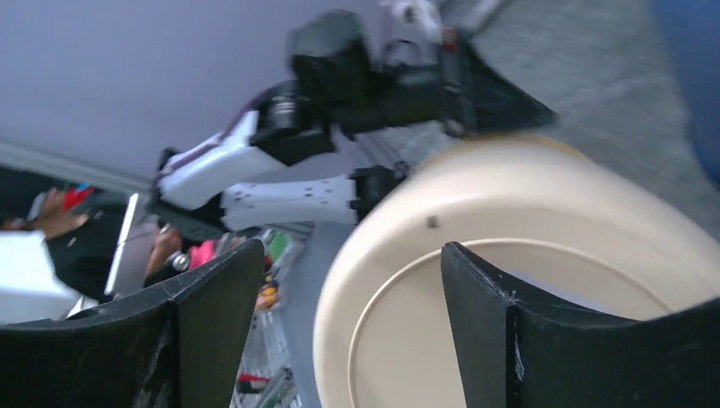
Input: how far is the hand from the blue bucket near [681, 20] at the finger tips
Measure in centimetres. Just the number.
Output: 22.4
